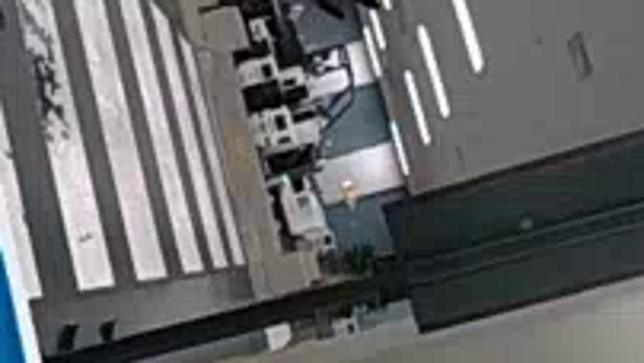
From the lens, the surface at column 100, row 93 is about 3.48 metres away.
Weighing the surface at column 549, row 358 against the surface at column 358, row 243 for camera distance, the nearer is the surface at column 549, row 358.
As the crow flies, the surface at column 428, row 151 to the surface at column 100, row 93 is 4.82 metres.
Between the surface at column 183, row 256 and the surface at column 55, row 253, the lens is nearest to the surface at column 55, row 253.
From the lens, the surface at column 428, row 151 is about 7.72 metres away.
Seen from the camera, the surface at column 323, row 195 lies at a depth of 7.82 metres.
